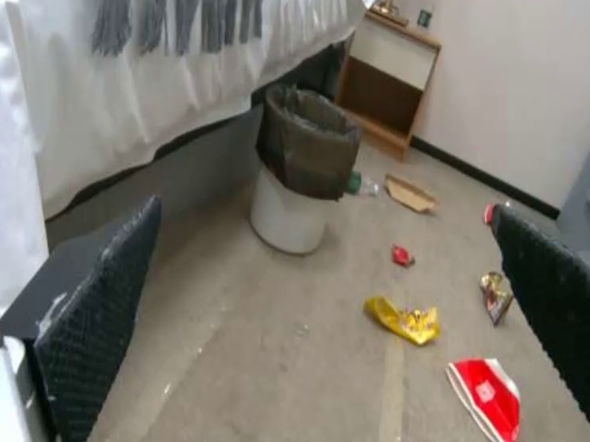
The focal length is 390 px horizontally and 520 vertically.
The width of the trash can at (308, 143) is 20 cm.
